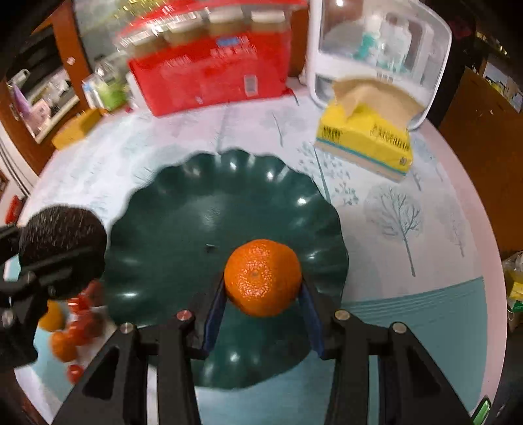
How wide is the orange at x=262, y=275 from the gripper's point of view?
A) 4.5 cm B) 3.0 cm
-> A
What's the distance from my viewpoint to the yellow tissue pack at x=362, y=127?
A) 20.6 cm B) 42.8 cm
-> A
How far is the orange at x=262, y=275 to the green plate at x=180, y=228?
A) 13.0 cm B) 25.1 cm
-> A
